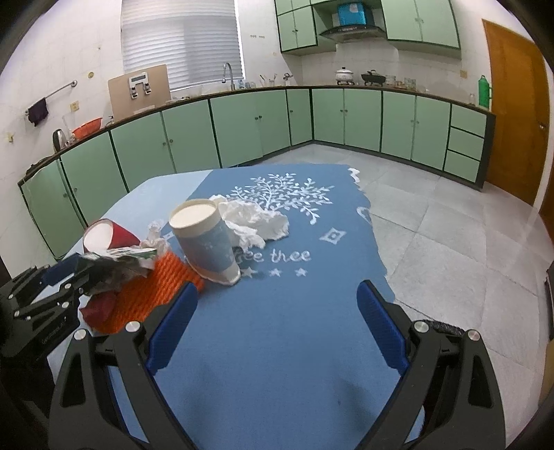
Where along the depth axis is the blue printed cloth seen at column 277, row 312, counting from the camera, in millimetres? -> 181mm
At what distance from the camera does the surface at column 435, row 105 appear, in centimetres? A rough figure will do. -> 127cm
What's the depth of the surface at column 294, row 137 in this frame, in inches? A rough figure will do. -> 91in
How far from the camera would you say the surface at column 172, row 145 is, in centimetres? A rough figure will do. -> 146cm
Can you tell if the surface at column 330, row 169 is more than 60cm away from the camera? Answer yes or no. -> no
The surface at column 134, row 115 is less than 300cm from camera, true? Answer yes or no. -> yes
